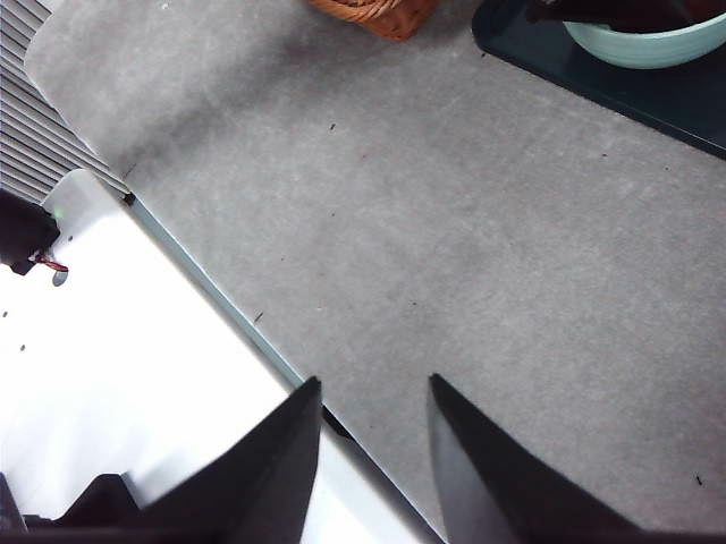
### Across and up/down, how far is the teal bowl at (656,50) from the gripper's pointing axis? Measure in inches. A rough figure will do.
right by 6 in, up by 3 in

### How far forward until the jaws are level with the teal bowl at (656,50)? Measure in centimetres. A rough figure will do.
19 cm

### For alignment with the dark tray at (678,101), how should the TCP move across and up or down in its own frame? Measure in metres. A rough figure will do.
right by 0.18 m, up by 0.06 m

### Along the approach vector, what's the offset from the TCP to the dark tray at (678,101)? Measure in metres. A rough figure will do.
0.21 m

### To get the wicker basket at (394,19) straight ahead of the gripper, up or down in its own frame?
up

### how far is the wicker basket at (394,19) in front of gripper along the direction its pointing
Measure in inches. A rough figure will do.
12 in

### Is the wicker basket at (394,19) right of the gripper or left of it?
right

